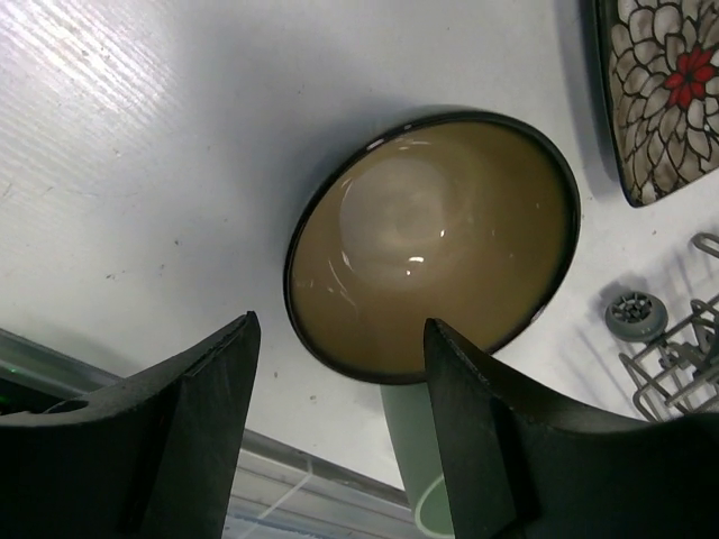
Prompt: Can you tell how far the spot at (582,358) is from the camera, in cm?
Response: about 34.6 cm

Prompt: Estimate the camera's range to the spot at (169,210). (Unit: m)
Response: about 0.200 m

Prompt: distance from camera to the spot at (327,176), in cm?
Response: about 21.0 cm

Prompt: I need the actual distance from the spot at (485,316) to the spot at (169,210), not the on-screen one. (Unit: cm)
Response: about 15.7 cm

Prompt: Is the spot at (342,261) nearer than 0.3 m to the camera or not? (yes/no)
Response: yes

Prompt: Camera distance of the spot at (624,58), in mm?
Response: about 199 mm

